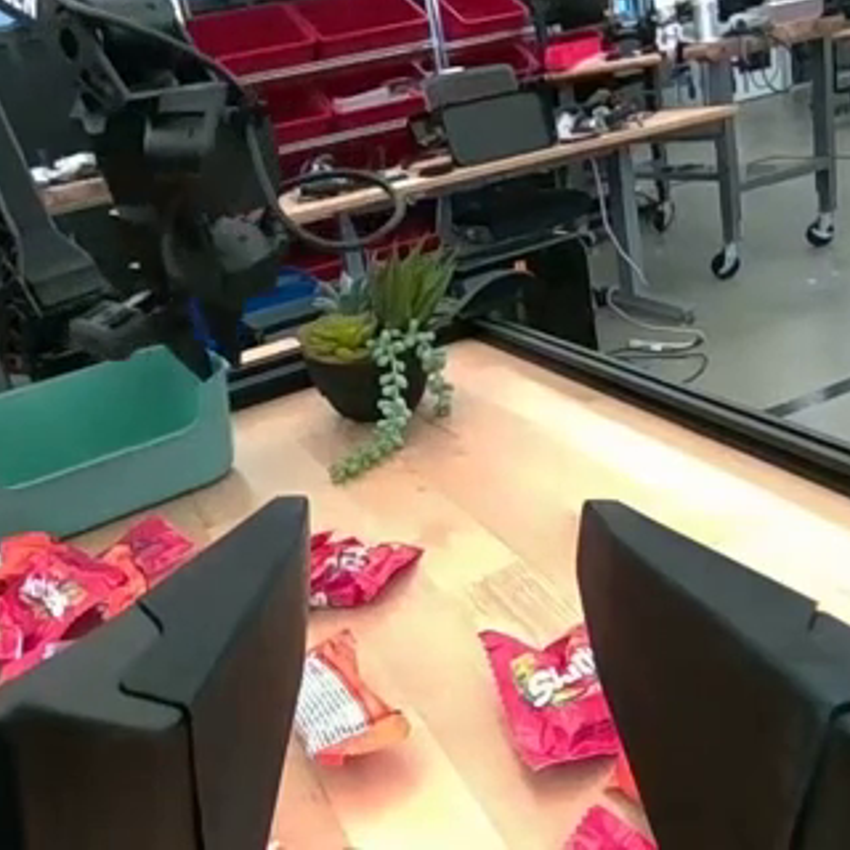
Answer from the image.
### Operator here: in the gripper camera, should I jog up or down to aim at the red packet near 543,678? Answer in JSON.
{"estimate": "down"}

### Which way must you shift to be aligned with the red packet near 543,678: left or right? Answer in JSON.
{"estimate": "right"}

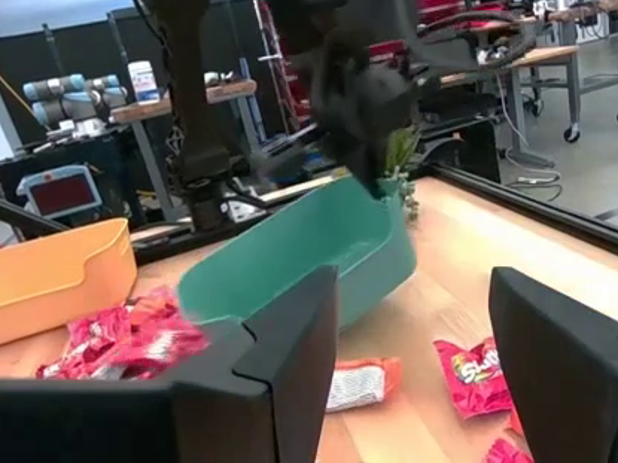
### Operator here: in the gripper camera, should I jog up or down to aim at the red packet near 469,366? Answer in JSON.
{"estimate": "down"}

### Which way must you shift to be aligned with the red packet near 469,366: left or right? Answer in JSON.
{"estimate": "right"}

